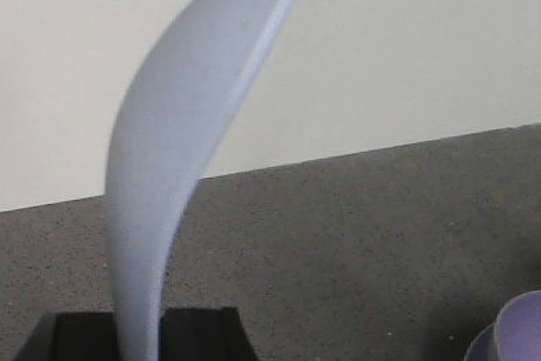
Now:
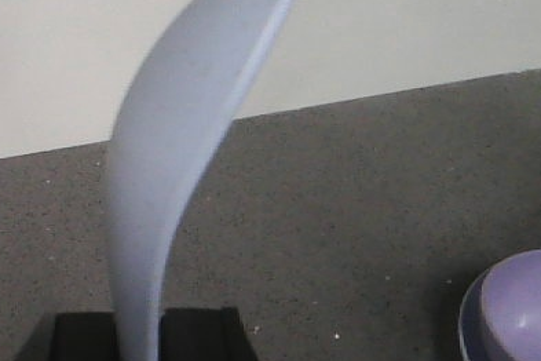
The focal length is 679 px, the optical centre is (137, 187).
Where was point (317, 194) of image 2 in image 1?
[318, 249]
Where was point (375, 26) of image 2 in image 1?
[372, 84]
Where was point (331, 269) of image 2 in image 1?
[333, 324]
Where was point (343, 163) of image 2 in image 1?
[343, 217]
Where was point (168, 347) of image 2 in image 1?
on the gripper
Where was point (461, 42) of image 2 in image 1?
[457, 98]
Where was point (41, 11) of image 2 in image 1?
[48, 70]
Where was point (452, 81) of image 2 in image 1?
[449, 137]
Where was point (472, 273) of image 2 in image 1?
[475, 329]
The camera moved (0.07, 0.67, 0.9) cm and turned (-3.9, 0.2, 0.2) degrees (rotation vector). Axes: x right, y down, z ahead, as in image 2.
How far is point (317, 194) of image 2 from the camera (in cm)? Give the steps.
Same point in image 1: (318, 249)
Lens distortion: small
With the camera's turn undone = (318, 249) rotated by (3.9, -0.2, -0.2) degrees = (315, 202)
Shift in y = 202 − 194 = 8 px, too small to triangulate
Estimated depth ≈ 62.9 cm
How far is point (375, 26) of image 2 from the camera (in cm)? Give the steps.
Same point in image 1: (372, 84)
Lens distortion: small
With the camera's turn undone = (372, 84) rotated by (3.9, -0.2, -0.2) degrees = (372, 35)
Shift in y = 35 − 26 = 9 px, too small to triangulate
Estimated depth ≈ 70.3 cm
